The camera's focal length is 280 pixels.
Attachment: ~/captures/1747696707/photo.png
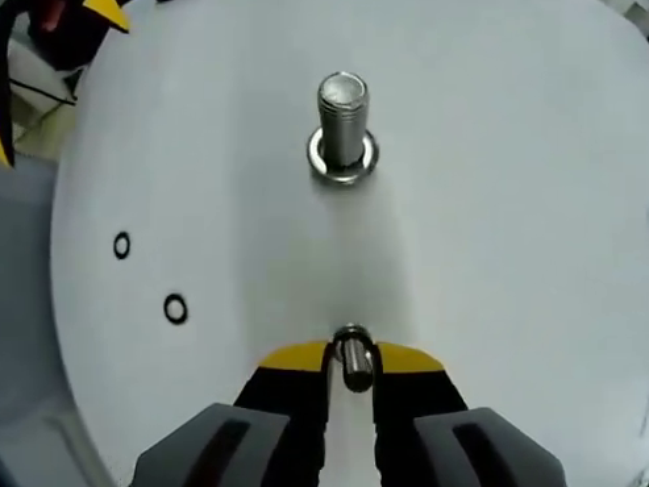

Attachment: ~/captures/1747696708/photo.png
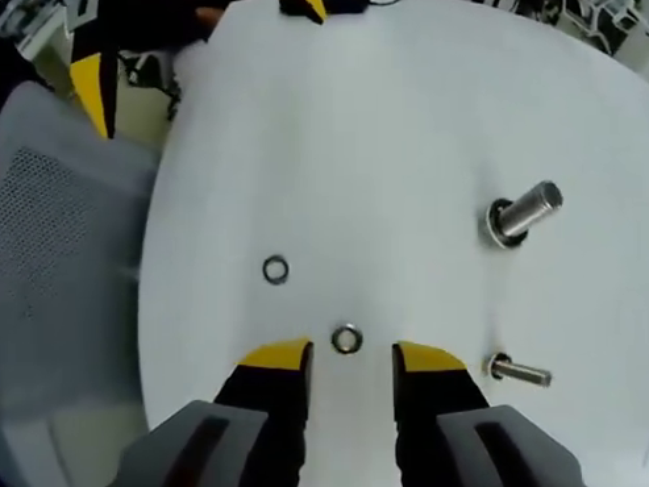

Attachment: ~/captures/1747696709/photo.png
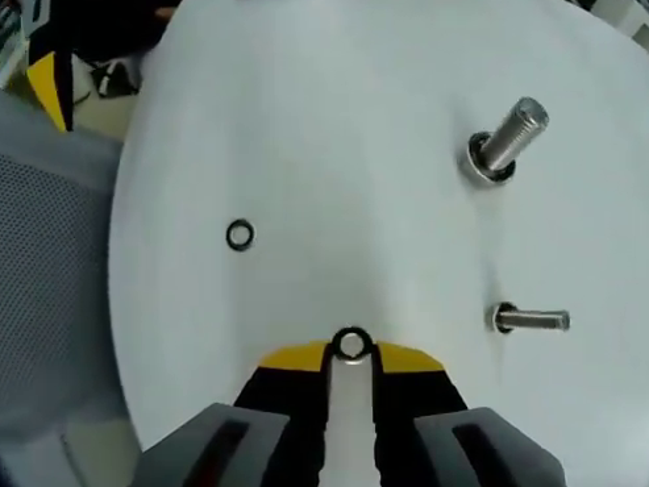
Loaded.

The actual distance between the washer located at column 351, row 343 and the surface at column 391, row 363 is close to 47 millimeters.
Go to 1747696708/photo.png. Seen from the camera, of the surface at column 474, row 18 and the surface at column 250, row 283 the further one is the surface at column 474, row 18.
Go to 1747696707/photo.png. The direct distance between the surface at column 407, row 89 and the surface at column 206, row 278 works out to 172 millimeters.
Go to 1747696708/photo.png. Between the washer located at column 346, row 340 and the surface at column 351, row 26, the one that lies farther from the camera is the surface at column 351, row 26.
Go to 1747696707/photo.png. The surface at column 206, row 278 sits 148 millimeters from the camera.
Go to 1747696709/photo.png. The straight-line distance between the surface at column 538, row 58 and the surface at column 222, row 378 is 389 millimeters.
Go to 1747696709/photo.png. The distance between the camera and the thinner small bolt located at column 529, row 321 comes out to 101 millimeters.
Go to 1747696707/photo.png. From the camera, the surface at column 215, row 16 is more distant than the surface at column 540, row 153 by 37 millimeters.
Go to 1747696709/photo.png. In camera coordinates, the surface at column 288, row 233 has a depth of 156 millimeters.
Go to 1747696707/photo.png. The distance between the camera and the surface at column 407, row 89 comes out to 157 millimeters.
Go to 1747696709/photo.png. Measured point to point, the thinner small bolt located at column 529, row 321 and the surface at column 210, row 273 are 173 millimeters apart.
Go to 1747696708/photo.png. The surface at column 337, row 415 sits 152 millimeters from the camera.
